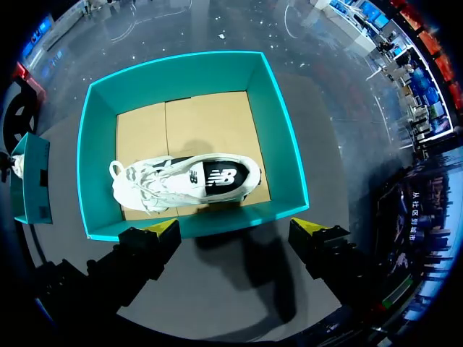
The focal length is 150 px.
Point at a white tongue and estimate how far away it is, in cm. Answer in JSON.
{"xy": [190, 182], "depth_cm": 22.1}
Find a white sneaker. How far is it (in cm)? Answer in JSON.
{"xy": [160, 183], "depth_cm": 22.9}
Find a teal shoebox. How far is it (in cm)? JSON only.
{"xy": [184, 76], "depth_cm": 26.6}
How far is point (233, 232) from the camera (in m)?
0.320
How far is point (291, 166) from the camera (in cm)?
23.7
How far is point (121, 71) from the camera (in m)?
0.191
